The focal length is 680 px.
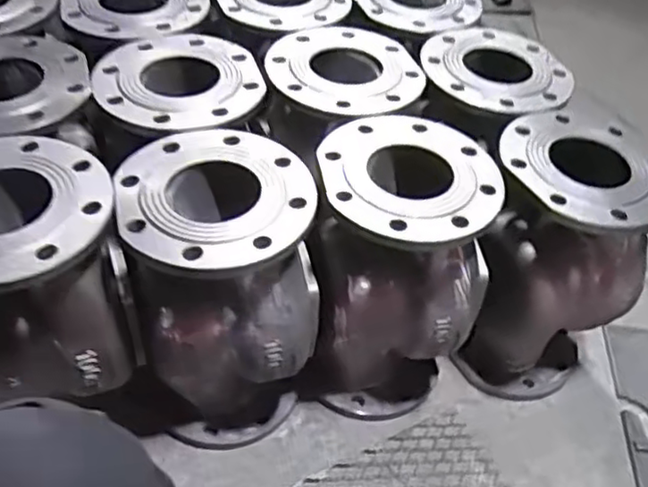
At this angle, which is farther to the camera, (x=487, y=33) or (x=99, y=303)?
(x=487, y=33)

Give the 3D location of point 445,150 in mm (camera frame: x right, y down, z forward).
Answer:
(146, -111, 812)

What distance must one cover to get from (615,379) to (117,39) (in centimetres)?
86.1

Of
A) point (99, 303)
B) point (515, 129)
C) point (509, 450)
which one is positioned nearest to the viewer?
point (99, 303)

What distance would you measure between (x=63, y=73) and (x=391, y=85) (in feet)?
1.365

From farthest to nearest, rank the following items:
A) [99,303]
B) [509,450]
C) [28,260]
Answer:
[509,450] > [99,303] > [28,260]

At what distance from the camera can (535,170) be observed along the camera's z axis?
0.804m

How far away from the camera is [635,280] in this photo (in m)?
0.867

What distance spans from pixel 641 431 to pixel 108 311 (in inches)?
29.59

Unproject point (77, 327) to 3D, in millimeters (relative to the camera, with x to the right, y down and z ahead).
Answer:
(-277, 94, 771)

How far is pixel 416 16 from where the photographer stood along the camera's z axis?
3.335ft

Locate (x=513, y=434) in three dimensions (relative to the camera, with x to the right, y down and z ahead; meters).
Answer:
(0.266, 0.268, 0.952)

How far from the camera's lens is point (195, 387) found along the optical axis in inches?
33.82

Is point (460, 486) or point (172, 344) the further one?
point (460, 486)

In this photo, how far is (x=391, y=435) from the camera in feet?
3.088

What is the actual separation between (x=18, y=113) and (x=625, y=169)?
0.696 metres

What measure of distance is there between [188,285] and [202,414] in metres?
0.260

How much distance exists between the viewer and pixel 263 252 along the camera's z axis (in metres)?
0.676

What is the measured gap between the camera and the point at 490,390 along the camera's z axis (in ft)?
3.251

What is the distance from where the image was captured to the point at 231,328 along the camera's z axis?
770 mm

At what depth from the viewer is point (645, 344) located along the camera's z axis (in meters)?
1.076

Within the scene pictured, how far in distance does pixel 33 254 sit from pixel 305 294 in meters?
0.268

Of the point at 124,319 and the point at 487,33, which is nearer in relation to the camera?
the point at 124,319
